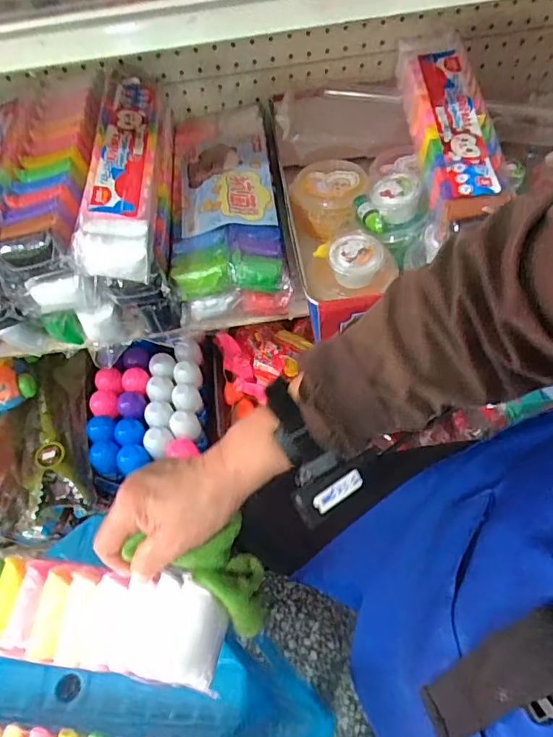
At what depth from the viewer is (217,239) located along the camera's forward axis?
0.58 meters

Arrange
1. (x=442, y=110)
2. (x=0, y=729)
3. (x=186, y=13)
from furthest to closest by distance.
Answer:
1. (x=442, y=110)
2. (x=0, y=729)
3. (x=186, y=13)

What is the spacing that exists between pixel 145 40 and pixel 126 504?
0.36 m

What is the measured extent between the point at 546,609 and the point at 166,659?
0.787 ft

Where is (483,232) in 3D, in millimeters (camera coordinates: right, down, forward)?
(125, -82, 311)

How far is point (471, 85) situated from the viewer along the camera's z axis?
1.884 feet

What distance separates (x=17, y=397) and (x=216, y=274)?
569 mm

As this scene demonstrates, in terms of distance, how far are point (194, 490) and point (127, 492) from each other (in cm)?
5.1

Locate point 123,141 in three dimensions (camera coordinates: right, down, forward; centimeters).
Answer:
(-16.9, -25.0, 56.7)

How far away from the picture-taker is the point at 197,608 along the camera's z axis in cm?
36.2

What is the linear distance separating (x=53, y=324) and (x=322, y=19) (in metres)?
0.42

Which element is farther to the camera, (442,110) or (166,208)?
(166,208)

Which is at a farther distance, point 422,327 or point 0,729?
point 0,729

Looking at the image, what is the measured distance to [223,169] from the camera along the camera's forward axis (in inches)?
25.89

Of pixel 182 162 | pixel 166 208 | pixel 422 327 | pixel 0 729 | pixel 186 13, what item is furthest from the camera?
pixel 182 162

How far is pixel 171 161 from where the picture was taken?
2.224 feet

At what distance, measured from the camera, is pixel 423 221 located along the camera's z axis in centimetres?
58.5

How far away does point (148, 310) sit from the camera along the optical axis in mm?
587

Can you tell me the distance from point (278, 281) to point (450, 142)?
0.741 feet

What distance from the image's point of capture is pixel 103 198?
1.655 ft

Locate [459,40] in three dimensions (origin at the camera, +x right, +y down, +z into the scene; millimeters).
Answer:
(245, -437, 688)

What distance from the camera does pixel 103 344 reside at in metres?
0.62

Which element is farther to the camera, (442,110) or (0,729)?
(442,110)
